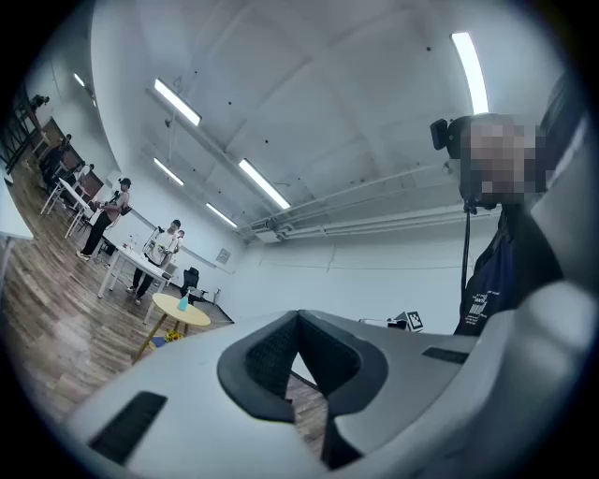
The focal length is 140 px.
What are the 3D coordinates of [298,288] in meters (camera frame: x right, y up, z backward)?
(-0.005, -1.268, -3.375)

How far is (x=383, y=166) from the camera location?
253.0cm

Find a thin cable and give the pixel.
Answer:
[466, 253]

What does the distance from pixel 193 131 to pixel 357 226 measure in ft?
15.17

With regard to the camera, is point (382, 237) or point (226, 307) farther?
point (226, 307)

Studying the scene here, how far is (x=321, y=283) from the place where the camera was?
304.7 centimetres

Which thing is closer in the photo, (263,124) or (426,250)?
(426,250)

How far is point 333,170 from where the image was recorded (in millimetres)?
3004

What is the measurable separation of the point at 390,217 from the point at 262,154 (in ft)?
10.34

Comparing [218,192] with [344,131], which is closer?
[344,131]

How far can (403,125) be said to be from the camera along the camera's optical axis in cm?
174.7

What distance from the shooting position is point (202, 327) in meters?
2.55

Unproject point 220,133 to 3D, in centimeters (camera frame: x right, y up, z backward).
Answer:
(-194.8, 262.2, -277.9)

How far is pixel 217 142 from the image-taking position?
3.02 metres

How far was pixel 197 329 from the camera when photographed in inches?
90.46

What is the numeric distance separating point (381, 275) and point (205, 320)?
275.9cm

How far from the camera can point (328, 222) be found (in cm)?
389.0

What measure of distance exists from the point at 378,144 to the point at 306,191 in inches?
81.73
